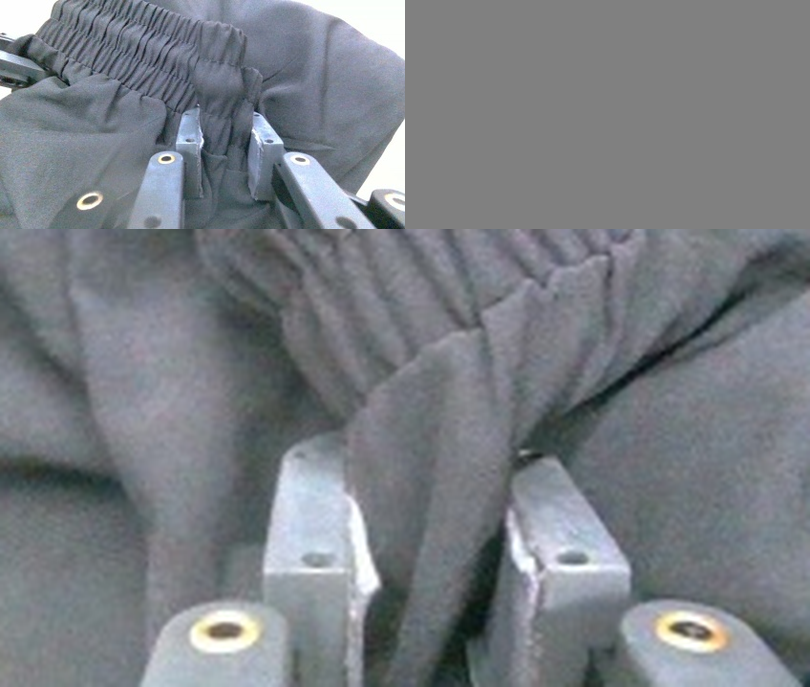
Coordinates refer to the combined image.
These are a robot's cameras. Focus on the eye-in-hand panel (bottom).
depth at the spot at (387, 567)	9.0 centimeters
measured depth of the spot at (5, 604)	10.9 centimeters
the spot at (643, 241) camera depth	9.3 centimeters
